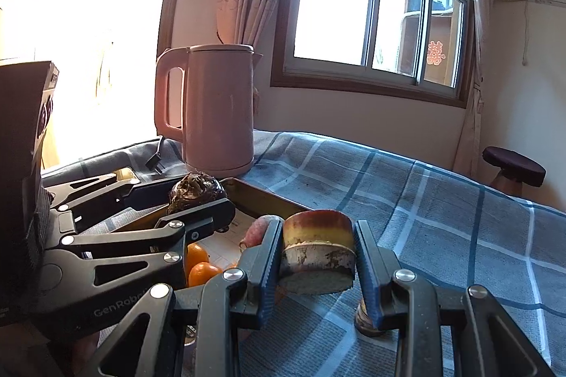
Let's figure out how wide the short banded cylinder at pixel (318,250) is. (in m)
0.030 m.
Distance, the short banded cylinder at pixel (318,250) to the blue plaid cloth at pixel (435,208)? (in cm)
31.2 cm.
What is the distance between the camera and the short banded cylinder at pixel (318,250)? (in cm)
9.3 cm.
